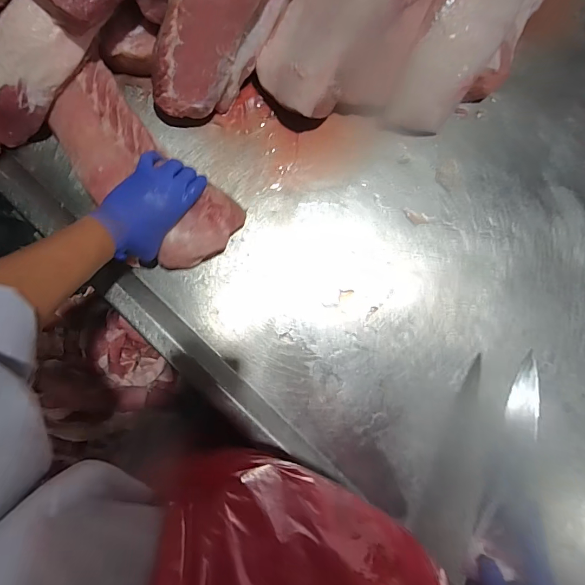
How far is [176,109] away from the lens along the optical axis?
525mm

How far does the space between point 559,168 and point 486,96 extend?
0.483ft

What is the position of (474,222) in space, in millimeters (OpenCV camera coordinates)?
(257, -109, 614)

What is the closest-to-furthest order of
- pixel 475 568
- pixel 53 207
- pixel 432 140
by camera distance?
pixel 475 568 → pixel 53 207 → pixel 432 140

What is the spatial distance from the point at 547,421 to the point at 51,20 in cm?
85.6

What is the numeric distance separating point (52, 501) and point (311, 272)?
0.435 meters

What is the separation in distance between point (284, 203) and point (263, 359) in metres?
0.231

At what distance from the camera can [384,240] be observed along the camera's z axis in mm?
606

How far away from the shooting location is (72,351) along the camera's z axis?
661mm

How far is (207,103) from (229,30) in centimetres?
10.2

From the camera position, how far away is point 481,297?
61.6cm

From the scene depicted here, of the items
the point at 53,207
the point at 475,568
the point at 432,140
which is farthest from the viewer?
the point at 432,140

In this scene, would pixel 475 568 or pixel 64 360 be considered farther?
pixel 64 360

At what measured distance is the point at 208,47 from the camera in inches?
18.42

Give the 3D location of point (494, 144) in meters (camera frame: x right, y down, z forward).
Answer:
(0.296, -0.227, 0.618)

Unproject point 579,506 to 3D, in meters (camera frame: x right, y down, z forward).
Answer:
(0.361, 0.267, 0.627)

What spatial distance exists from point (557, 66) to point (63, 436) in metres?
0.978

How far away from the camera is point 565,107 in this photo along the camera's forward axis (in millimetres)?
620

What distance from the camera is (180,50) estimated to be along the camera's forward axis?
0.463 metres

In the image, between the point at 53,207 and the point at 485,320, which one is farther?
the point at 485,320

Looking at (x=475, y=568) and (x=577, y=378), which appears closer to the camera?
(x=475, y=568)

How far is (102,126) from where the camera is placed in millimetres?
498

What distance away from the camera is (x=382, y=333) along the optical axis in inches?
23.71
